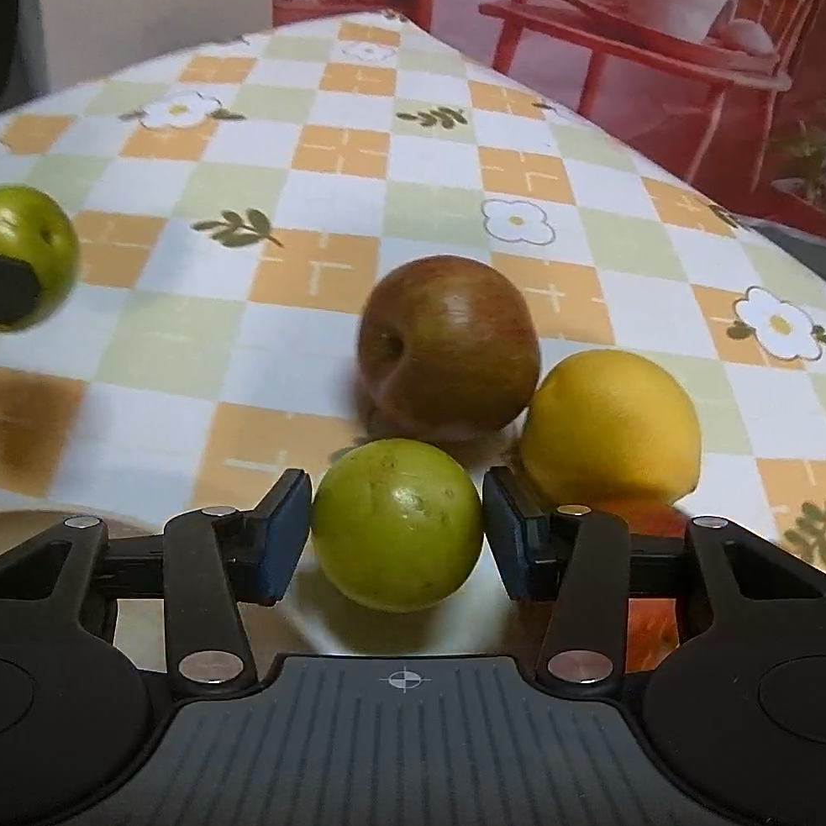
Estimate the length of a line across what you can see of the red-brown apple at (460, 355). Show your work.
Real size ≈ 6.3 cm
Endpoints: (357, 336), (540, 371)
Size in the image = √((540 − 357)² + (371 − 336)²) = 186 px
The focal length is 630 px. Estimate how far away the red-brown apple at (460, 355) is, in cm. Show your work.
Distance = focal length × real size ÷ size in the image = 630 × 6.3 ÷ 186 = 21.3 cm
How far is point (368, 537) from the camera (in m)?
0.13
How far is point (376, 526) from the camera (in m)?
0.13
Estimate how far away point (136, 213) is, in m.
0.31
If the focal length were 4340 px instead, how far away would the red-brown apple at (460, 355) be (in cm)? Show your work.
Distance = focal length × real size ÷ size in the image = 4340 × 6.3 ÷ 186 = 147.0 cm
